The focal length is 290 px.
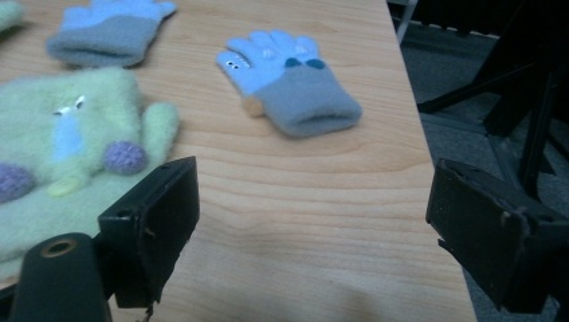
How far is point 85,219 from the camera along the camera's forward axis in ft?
0.352

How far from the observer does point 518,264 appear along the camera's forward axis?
0.204ft

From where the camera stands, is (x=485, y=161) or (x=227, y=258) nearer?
(x=227, y=258)

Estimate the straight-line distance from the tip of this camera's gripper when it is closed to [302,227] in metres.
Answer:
0.034

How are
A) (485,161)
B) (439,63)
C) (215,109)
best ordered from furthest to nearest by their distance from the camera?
(439,63) → (485,161) → (215,109)

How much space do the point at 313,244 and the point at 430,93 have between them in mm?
1433

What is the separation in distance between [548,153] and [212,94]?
1.342 meters

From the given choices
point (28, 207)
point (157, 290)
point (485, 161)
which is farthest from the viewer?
point (485, 161)

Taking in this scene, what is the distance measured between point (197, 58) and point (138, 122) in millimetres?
103

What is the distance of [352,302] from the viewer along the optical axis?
11.5 centimetres

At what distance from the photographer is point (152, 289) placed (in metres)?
0.067

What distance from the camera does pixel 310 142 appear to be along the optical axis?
6.86 inches

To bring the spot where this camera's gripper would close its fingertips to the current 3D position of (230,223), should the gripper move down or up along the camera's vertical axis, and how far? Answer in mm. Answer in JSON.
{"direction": "down", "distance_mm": 22}

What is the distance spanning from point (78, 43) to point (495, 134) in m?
1.373

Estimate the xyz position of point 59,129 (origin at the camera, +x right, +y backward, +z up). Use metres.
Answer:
(-0.102, -0.131, 0.014)

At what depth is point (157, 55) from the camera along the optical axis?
0.224m

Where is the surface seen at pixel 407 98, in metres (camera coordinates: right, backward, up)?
(0.093, -0.219, 0.047)

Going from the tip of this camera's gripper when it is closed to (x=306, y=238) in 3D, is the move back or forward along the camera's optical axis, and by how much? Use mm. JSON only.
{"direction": "forward", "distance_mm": 20}

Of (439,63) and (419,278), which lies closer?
(419,278)

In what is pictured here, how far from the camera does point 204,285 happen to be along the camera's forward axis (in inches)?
4.47

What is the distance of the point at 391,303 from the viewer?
4.56 inches

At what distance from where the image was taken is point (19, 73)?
0.192 meters

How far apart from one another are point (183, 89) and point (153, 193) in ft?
0.474

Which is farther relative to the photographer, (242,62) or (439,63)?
(439,63)

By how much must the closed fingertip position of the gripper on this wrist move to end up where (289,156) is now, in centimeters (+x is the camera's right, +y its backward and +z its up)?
(-0.6, -5.3, 0.9)

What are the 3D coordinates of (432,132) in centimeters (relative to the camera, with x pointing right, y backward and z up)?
(57.3, -111.9, 11.0)

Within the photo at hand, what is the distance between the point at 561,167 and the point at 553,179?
0.093m
